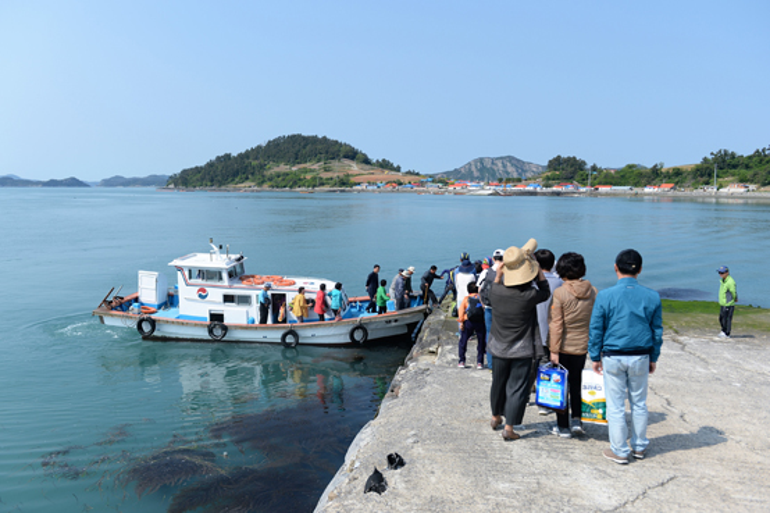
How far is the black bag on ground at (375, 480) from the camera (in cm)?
502.3
